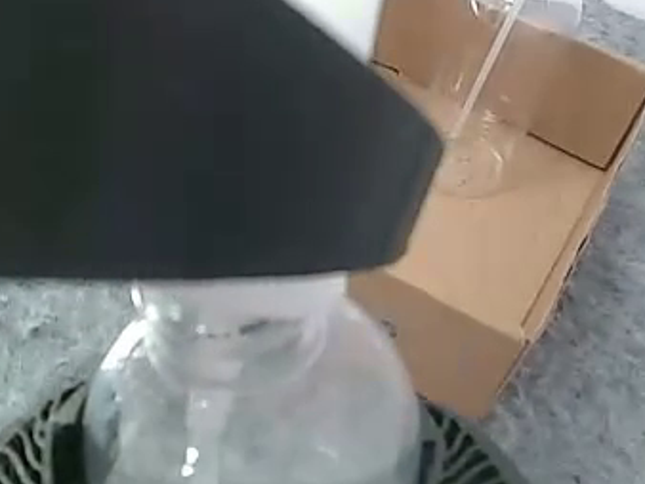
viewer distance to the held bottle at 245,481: 0.107 m
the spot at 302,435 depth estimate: 0.107 m
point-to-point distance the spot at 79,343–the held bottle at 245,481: 0.194 m
